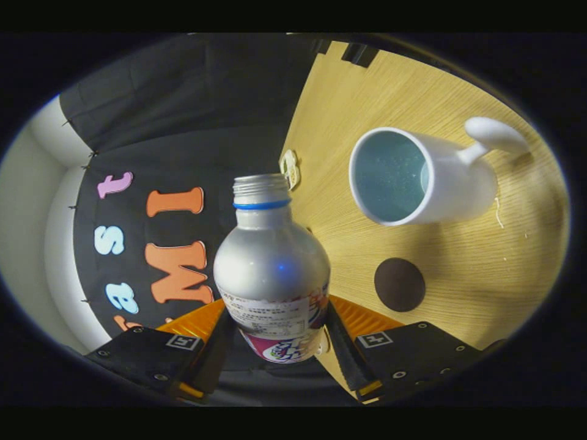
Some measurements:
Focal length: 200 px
### If I'm looking through this camera, how far away is the spot at pixel column 129, row 262?
(A) 20.9 in (B) 41.2 in (C) 29.3 in (D) 14.9 in
A

### In three-dimensional space, how far apart are the spot at pixel column 318, row 229 and the spot at pixel column 269, row 262?
(A) 1.1 in (B) 2.4 in (C) 11.0 in (D) 5.1 in
C

### Estimate depth: the round dark brown coaster @ column 399, row 285.
(A) 31.5 in (B) 11.2 in (C) 6.7 in (D) 18.8 in
C

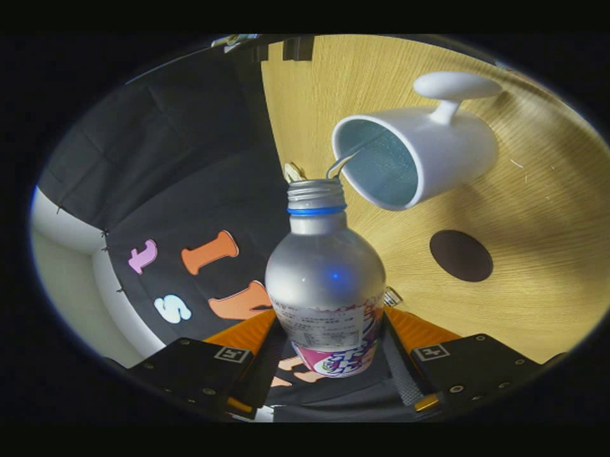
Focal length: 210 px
### If I'm looking through this camera, how far away is the spot at pixel column 293, row 270?
(A) 20.2 in (B) 6.4 in (C) 3.6 in (D) 11.3 in
C

### In three-dimensional space, how far apart are the silver bottle @ column 325, row 273 and the white cup @ column 422, row 155?
(A) 2.8 in (B) 1.5 in
A

### Estimate depth: the spot at pixel column 232, row 268.
(A) 17.2 in (B) 26.0 in (C) 11.4 in
B

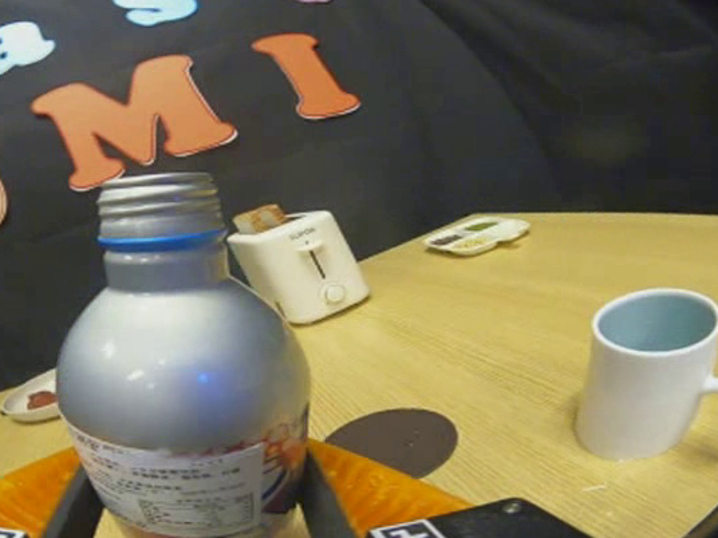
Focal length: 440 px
### If I'm looking through this camera, how far away is the white toaster @ column 302, row 265?
(A) 8.9 in (B) 19.0 in (C) 40.8 in
B

### In three-dimensional space, how far apart are the worktop @ column 524, row 329 and the white toaster @ column 302, row 265?
(A) 10.0 in (B) 6.5 in
A

### Estimate depth: the spot at pixel column 529, row 177.
(A) 49.8 in (B) 73.5 in (C) 22.9 in (D) 33.8 in
D

